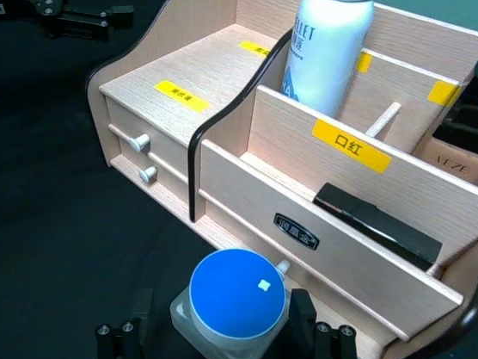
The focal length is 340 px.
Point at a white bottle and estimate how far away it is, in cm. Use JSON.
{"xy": [333, 19], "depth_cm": 18.6}
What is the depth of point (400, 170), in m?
0.193
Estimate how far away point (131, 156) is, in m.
0.311
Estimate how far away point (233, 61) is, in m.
0.300
